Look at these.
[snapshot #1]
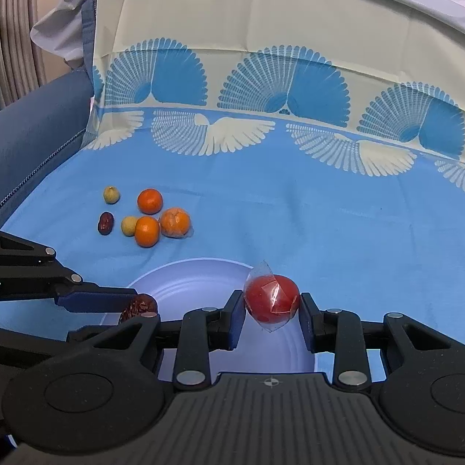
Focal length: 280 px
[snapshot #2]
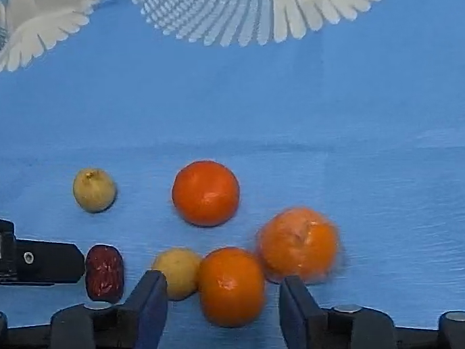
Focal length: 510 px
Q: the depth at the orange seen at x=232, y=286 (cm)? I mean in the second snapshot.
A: Approximately 22.8 cm.
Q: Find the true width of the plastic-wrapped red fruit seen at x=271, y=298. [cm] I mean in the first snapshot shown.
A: About 3.4 cm across.
